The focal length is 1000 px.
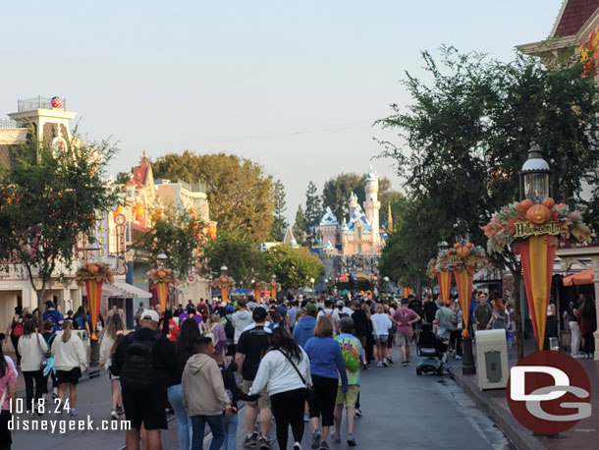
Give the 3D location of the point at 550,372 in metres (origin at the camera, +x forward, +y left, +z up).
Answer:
(11.95, -3.00, -1.77)

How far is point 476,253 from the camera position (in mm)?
24594

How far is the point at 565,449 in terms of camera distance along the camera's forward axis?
11.1m

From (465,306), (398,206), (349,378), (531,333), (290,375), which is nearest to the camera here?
(290,375)

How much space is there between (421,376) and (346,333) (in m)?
10.0

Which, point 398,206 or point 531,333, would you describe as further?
point 398,206

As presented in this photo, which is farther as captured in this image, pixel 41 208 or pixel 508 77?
pixel 41 208

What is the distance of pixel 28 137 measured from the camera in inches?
1930

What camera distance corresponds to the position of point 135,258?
2579 inches

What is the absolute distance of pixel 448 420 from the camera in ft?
49.9

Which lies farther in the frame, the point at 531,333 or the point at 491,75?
the point at 531,333

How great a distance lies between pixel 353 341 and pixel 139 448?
3.07m

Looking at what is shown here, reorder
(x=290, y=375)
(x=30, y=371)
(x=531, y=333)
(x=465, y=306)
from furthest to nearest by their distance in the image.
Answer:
(x=531, y=333) > (x=465, y=306) > (x=30, y=371) > (x=290, y=375)

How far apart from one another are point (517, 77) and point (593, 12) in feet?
24.9

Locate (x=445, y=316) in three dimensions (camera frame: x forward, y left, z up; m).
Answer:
(26.03, -3.80, -2.40)

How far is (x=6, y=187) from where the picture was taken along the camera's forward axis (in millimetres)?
30312

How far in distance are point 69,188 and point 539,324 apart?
19.6 metres

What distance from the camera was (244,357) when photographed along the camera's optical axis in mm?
13266

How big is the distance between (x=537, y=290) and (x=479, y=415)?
12.0ft

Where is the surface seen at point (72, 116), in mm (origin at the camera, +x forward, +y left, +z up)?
(51562, 11748, 5608)

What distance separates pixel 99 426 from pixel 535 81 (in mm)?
13755

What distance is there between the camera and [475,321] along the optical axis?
87.2 feet

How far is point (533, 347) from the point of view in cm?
3092
